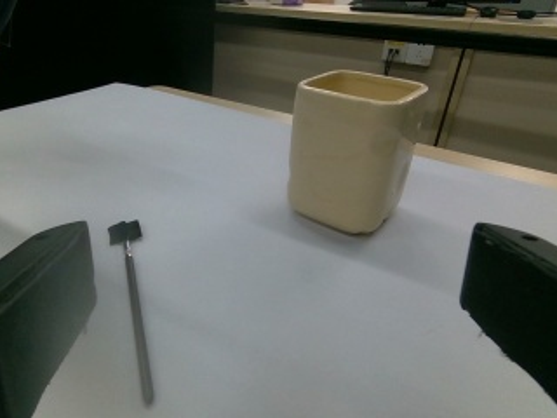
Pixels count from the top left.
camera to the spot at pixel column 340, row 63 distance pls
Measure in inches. Roughly 60.5 inches.
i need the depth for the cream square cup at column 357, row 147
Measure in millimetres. The camera is 268 millimetres from the cream square cup at column 357, row 147.
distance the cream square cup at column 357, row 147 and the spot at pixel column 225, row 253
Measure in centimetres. ~12.2 centimetres
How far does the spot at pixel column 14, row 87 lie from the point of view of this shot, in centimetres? It's 82.4 centimetres away.
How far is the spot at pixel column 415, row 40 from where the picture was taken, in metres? Looks like 1.058 metres.
